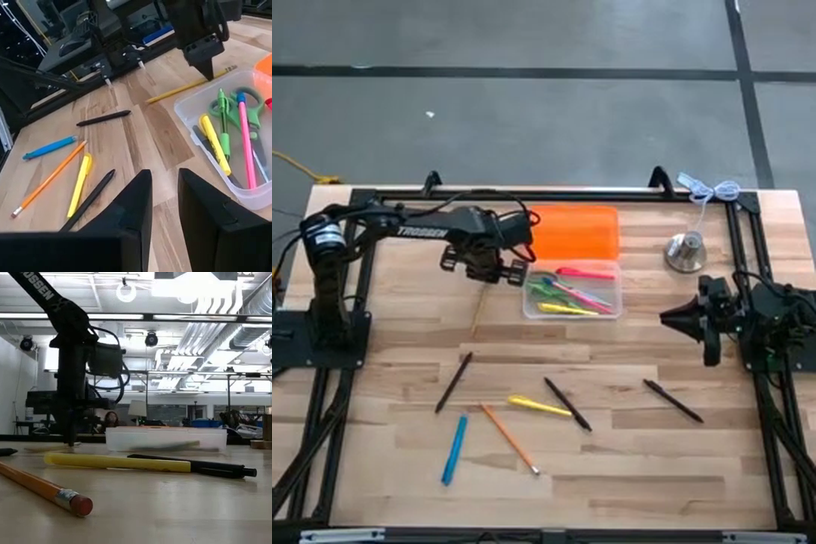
**In terms of depth, which comes first from the camera: the yellow marker located at (215,144) or the spot at pixel (244,19)?**
The yellow marker located at (215,144).

**In terms of depth, which comes first from the camera: the spot at pixel (110,168) or the pink pen located at (246,140)?**
The pink pen located at (246,140).

**In terms of depth, which comes first from the camera: the spot at pixel (56,228) or the spot at pixel (2,171)?**
The spot at pixel (56,228).

**In terms of depth, which comes first from the camera: the spot at pixel (59,198) or the spot at pixel (218,72)?**
The spot at pixel (59,198).

**what depth is the spot at pixel (190,53) at**
35.2cm.

**How far off is the yellow marker located at (215,144) from the spot at pixel (2,171)?**
49.3cm.

**Can you estimate how far the spot at pixel (244,19) is from the pink pen located at (246,140)?**
49.6cm.

